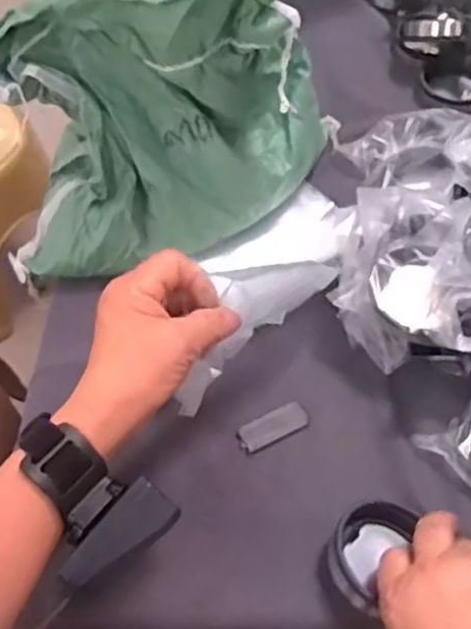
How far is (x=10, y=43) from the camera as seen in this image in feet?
1.766

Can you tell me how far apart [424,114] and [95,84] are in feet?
0.975

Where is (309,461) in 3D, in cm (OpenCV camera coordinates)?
(5.0, 10.1, 48.2)

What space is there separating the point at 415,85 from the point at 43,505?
21.73 inches

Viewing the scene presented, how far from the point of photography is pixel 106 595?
1.359 ft

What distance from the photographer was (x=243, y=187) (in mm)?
557

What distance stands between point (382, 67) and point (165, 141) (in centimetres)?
30.8

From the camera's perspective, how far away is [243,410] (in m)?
0.504

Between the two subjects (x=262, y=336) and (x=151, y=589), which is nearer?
(x=151, y=589)

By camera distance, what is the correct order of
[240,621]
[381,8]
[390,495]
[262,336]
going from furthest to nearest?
1. [381,8]
2. [262,336]
3. [390,495]
4. [240,621]

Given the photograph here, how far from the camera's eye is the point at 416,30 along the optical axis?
72.3 centimetres

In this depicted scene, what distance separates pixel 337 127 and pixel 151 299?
1.135 feet

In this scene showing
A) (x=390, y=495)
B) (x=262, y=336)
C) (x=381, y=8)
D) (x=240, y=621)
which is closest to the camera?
(x=240, y=621)

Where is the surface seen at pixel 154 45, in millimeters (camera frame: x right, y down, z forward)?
(-55, -181, 490)

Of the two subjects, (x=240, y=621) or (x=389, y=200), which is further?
(x=389, y=200)

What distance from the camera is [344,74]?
0.744 meters

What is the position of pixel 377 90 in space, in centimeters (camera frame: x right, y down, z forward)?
(13.9, -22.0, 72.2)

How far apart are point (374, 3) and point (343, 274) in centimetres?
44.4

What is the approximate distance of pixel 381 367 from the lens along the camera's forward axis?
51.9 cm

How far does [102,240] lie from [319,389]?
203mm

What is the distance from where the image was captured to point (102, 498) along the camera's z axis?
1.269ft

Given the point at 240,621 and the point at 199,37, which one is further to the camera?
the point at 199,37

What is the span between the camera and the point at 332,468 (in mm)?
479
